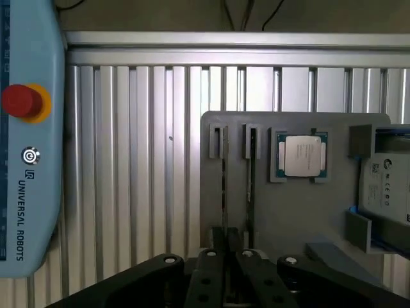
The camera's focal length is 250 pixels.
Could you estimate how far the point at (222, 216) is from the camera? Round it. 27 centimetres
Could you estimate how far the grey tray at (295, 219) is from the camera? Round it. 28 centimetres
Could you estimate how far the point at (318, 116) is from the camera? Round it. 27 centimetres
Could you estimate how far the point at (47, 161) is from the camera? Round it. 24 centimetres
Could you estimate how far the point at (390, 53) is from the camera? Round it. 28 centimetres
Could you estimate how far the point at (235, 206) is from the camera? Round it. 27 centimetres
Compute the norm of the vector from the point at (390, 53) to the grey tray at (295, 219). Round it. 21 centimetres
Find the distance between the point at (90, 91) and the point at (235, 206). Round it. 20 centimetres
